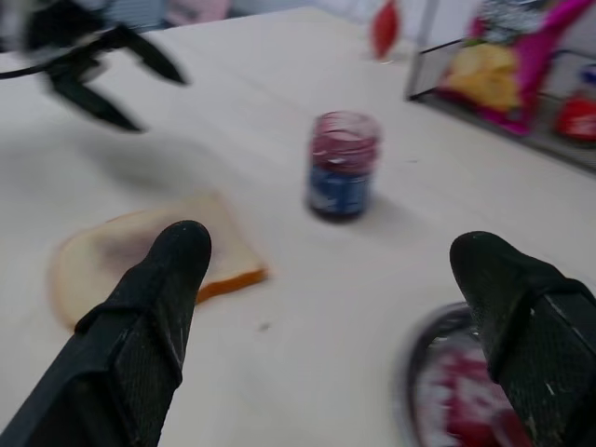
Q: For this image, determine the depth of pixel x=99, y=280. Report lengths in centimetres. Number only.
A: 23.9
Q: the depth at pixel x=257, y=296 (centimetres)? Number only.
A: 25.4
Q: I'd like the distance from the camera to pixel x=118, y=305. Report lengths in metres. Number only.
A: 0.065
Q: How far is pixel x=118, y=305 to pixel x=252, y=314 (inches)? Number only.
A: 7.2
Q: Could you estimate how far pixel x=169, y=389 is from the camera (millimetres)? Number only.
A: 75
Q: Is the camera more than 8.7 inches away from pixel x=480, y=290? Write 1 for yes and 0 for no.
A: 0
